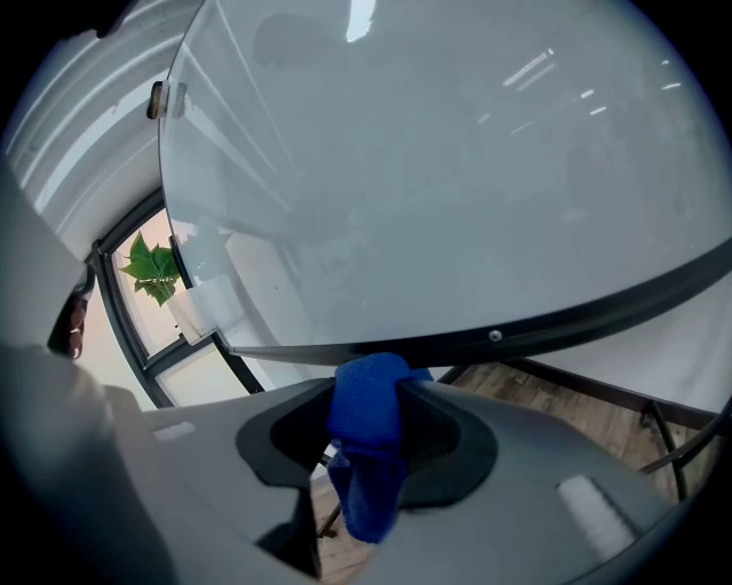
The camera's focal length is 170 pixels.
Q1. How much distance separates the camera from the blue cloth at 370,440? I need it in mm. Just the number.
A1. 73

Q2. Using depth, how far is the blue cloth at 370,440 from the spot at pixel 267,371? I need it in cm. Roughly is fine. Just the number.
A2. 65

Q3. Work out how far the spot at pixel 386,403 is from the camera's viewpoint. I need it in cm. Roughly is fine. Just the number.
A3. 8

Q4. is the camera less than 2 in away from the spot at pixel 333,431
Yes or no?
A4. No

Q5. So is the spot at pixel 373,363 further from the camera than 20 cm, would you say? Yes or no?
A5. No

